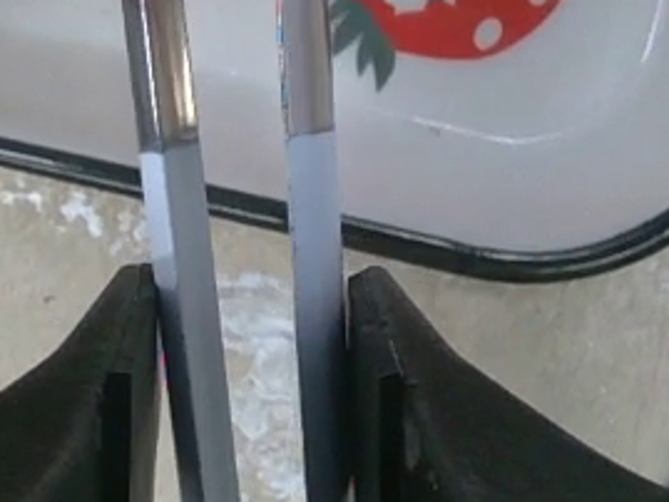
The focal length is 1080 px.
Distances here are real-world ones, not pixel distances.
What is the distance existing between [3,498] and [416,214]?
12.6 centimetres

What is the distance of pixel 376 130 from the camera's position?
194mm

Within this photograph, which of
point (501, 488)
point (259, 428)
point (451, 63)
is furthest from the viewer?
point (259, 428)

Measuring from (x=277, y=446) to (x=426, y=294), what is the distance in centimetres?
4.3

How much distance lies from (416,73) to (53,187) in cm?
7.3

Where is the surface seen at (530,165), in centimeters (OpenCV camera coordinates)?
(3.5, -1.5, 19.3)

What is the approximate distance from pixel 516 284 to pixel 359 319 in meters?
0.09

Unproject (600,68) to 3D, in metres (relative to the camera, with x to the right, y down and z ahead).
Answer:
(0.047, -0.032, 0.191)

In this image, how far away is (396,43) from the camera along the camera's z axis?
0.626 feet

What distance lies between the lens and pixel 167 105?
0.401 feet

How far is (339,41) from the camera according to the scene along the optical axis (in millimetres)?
191

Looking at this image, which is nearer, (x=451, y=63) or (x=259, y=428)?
(x=451, y=63)

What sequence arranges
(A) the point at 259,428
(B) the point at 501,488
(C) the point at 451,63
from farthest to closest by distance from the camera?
(A) the point at 259,428
(C) the point at 451,63
(B) the point at 501,488

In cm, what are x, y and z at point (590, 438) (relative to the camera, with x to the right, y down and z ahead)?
(4.9, 3.6, 21.5)

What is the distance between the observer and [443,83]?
0.19 metres

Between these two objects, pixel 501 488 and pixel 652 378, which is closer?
pixel 501 488

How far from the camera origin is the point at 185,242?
4.90 inches

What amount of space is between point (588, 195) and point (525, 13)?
0.03m

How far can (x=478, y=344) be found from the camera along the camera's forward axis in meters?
0.21

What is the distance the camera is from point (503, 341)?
0.690 feet

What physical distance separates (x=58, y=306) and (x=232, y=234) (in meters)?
0.04

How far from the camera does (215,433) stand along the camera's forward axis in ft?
0.43
